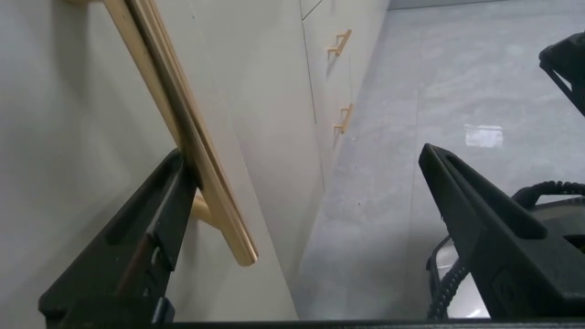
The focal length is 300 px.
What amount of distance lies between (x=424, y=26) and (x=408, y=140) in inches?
45.10

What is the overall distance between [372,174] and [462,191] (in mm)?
912

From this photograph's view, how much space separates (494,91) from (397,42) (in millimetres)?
663

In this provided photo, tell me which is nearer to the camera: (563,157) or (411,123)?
(563,157)

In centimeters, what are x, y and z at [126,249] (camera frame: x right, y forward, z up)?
(-4.2, 7.5, -2.1)

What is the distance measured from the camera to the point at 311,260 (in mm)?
779

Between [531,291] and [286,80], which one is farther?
[286,80]

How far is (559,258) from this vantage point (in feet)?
0.235

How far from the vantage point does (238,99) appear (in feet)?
1.178

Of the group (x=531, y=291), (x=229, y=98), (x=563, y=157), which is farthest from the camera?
(x=563, y=157)

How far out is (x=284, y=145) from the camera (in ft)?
1.657

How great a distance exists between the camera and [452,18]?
1.872 metres

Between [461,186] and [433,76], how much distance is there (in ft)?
4.840

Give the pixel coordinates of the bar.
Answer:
(197, 156)

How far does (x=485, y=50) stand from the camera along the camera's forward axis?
1.488 m

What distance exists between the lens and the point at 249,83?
15.03 inches

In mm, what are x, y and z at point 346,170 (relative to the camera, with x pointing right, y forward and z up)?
(192, 1015, -8)

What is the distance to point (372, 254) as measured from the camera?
766 millimetres
